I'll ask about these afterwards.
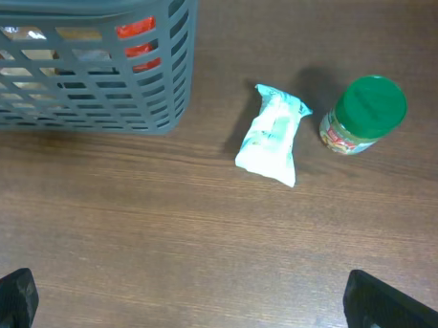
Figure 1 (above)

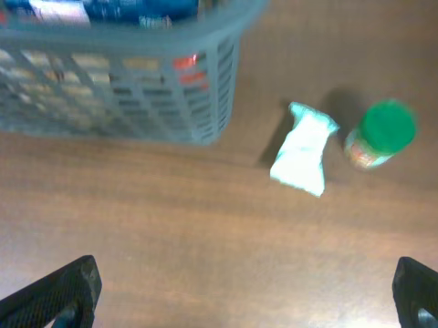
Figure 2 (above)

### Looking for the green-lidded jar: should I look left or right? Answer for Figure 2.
Right

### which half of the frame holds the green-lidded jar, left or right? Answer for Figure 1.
Right

